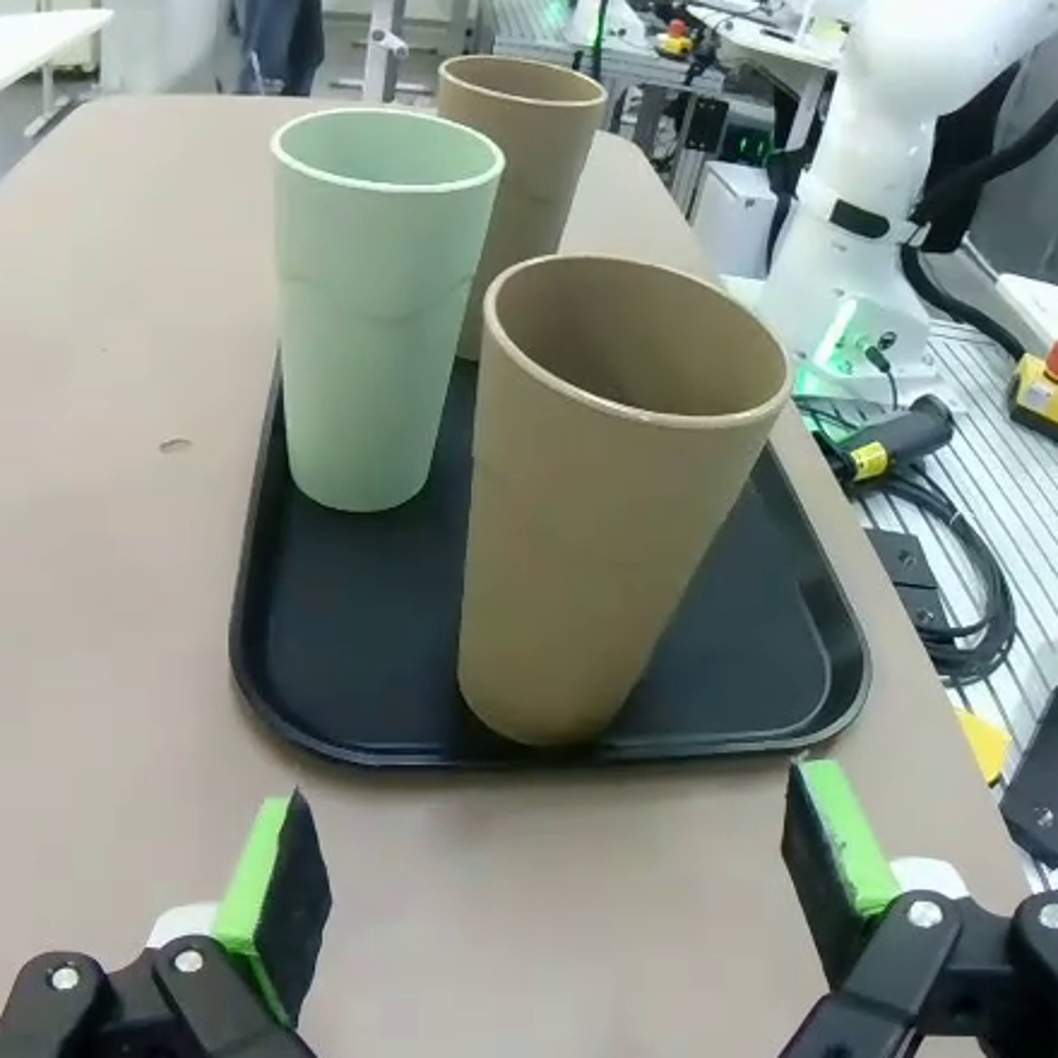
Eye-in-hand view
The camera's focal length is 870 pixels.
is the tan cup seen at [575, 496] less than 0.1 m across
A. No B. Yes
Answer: B. Yes
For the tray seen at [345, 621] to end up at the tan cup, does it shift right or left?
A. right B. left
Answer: A. right
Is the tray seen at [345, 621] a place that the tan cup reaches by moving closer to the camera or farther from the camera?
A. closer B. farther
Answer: B. farther
